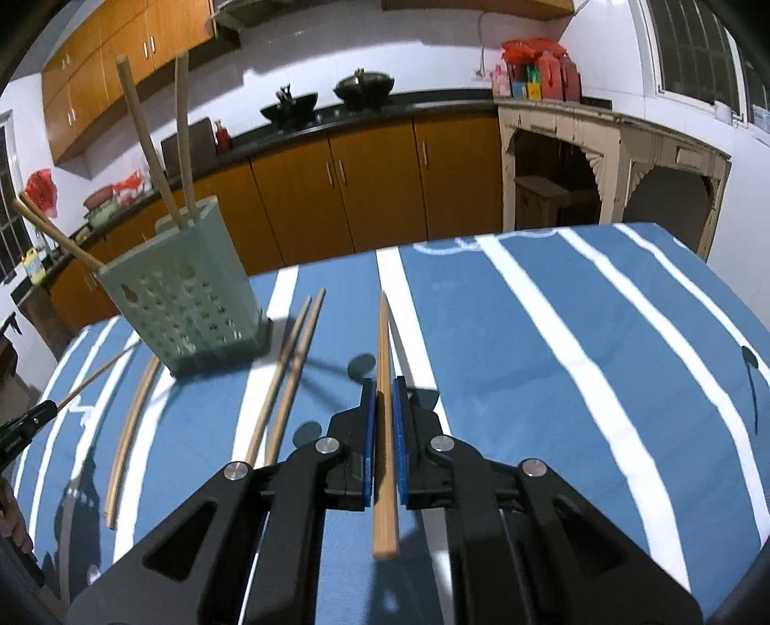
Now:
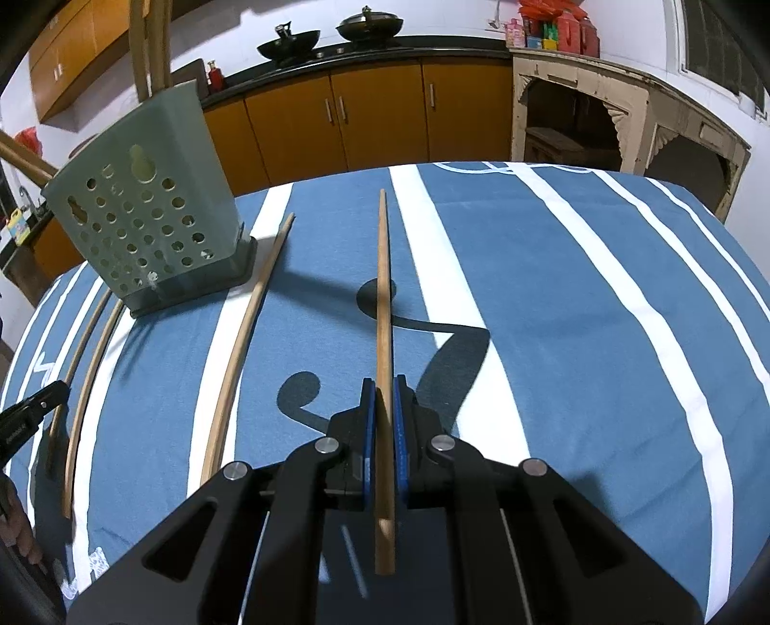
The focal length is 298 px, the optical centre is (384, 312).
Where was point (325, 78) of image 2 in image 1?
[325, 141]
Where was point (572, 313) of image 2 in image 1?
[509, 373]
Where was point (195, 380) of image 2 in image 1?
[231, 427]
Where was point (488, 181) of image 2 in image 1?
[457, 260]
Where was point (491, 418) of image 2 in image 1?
hidden
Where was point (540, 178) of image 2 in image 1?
[505, 249]
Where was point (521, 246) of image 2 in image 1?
[475, 320]
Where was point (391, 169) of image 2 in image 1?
[378, 255]
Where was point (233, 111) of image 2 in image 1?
[241, 174]
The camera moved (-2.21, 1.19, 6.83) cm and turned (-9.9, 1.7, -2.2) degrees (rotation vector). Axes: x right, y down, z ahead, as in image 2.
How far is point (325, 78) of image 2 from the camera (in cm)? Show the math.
Match in image 1: (325, 141)
Lens distortion: too large to triangulate
Depth by eye ≈ 91.2 cm
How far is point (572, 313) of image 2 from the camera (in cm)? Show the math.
Match in image 1: (509, 373)
Lens distortion: too large to triangulate
Depth by eye ≈ 14.8 cm
